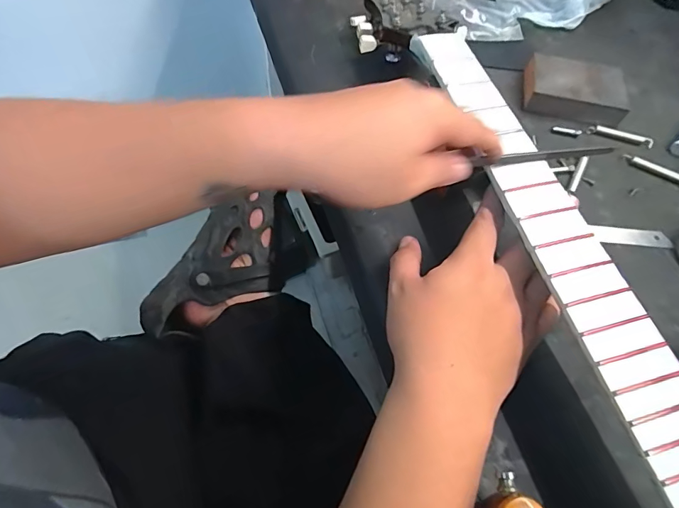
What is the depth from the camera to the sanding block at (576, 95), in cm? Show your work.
Edge pixels: (522, 82), (629, 101)
Physical size across the view ≈ 11.9 cm
Apparent size = √((629 − 522)² + (101 − 82)²) = 109 px
Focal length ≈ 410 px
Distance = focal length × physical size ÷ apparent size = 410 × 11.9 ÷ 109 = 44.8 cm
